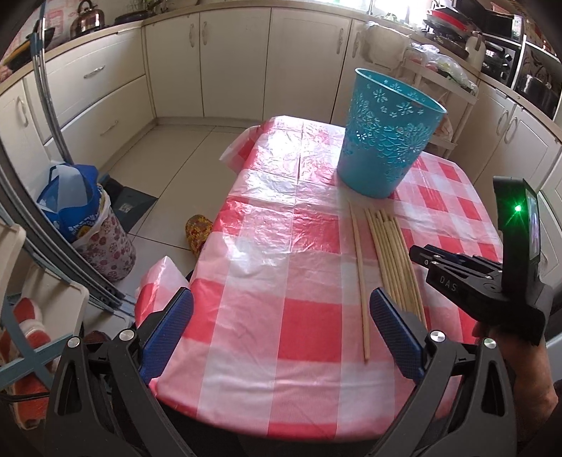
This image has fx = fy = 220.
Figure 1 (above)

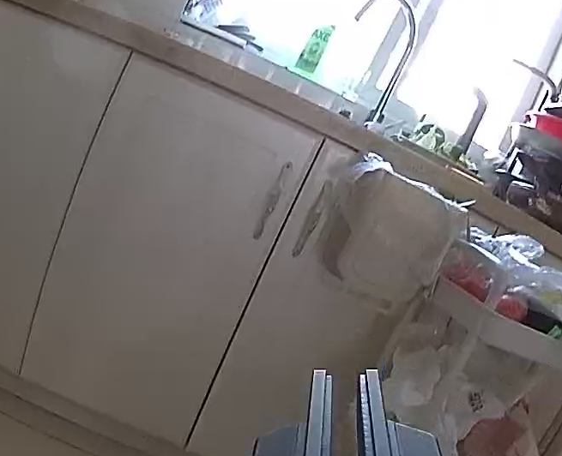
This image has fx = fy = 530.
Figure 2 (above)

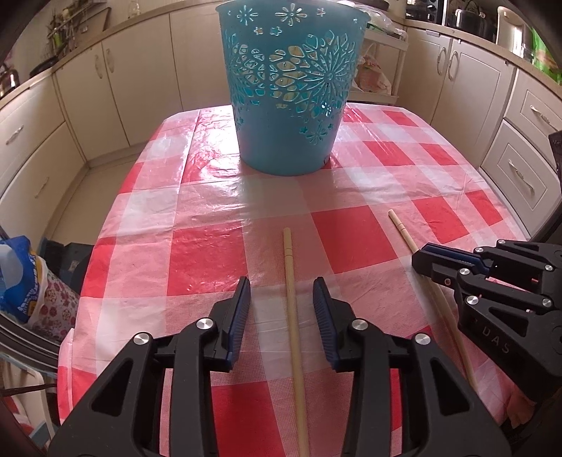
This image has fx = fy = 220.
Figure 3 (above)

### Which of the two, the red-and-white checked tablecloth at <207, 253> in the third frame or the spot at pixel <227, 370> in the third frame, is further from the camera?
The red-and-white checked tablecloth at <207, 253> in the third frame is more distant.

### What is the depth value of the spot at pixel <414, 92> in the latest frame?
Approximately 74.5 centimetres.

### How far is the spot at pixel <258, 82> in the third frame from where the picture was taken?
About 12.9 centimetres from the camera.

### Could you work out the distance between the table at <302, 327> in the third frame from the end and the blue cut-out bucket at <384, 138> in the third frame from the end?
Around 21.9 centimetres.

